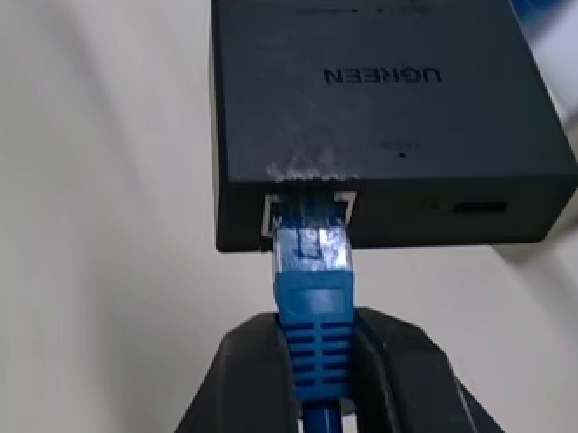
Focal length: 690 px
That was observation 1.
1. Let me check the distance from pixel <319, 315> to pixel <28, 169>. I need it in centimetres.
12.7 cm
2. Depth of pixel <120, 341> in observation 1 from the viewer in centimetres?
17.5 cm
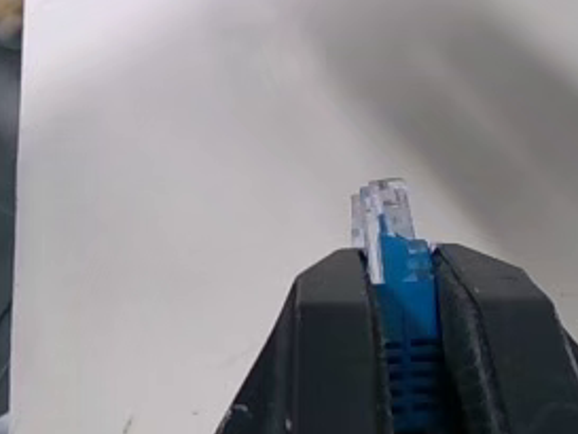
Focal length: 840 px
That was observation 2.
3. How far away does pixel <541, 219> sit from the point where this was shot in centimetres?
23.8 cm
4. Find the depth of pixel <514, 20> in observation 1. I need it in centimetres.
12.4 cm
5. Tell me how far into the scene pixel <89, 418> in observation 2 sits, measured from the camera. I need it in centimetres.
27.1 cm
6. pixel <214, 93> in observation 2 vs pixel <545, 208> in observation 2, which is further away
pixel <214, 93> in observation 2
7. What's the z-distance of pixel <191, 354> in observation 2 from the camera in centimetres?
26.6 cm
